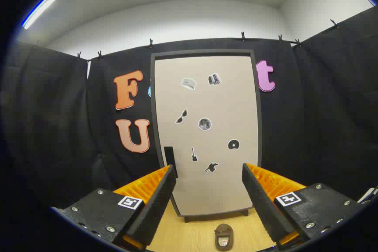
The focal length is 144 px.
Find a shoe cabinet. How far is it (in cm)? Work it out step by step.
Pixel: (207, 131)
Edge pixels: (158, 136), (259, 127)
Size in pixels = √((259 - 158)² + (136 - 127)²) = 101 px
True size ≈ 34.5 cm
Depth = focal length · true size / size in pixels = 144 · 34.5 / 101 = 49.2 cm
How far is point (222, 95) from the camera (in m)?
0.47
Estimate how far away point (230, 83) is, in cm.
47.5
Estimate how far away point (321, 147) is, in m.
0.78
